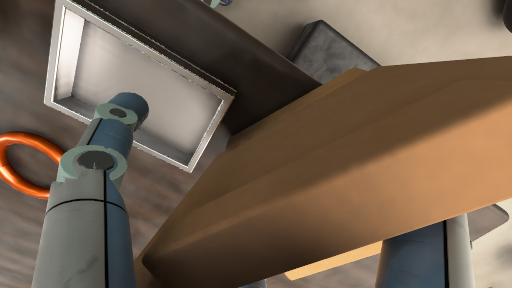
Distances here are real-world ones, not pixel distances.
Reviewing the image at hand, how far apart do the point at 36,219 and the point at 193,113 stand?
0.340 metres

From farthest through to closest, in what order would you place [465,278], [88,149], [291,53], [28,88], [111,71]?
1. [291,53]
2. [28,88]
3. [111,71]
4. [88,149]
5. [465,278]

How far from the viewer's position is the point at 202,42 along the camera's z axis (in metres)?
0.198

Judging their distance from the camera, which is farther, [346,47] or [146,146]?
[346,47]

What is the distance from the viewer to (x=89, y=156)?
0.215ft

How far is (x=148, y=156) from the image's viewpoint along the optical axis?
0.858ft

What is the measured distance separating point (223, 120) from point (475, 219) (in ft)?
1.296

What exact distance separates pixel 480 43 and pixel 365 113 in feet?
4.040

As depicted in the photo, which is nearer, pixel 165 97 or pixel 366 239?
pixel 366 239

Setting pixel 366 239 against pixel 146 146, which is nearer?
pixel 366 239

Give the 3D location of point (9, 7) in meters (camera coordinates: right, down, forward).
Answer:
(-0.231, -0.128, 0.189)

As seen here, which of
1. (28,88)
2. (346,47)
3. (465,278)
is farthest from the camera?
(346,47)

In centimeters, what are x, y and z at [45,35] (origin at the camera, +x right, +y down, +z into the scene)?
(-20.8, -10.7, 19.9)

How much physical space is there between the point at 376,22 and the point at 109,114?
1030mm

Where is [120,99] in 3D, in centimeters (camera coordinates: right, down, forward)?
(-6.8, -2.2, 10.0)

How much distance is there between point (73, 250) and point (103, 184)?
20 millimetres

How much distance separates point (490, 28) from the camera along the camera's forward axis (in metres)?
0.815

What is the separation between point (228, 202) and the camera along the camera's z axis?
61 mm

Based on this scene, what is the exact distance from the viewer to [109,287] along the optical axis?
1.72 inches

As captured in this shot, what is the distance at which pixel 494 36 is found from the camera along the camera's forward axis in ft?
2.714

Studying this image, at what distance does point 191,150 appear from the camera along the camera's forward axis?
0.235 m

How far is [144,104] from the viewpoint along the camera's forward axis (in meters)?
0.110

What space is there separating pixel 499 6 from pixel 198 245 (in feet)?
4.354
